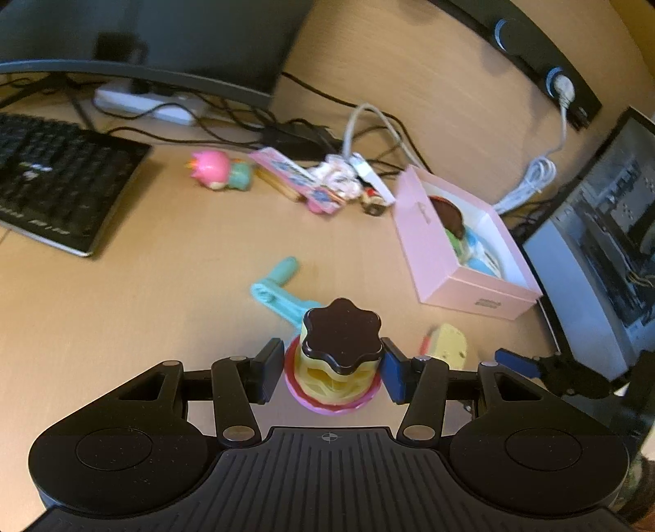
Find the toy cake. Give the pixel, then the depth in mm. (337, 359), 114 millimetres
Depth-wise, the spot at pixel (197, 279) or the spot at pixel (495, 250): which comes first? spot at pixel (197, 279)
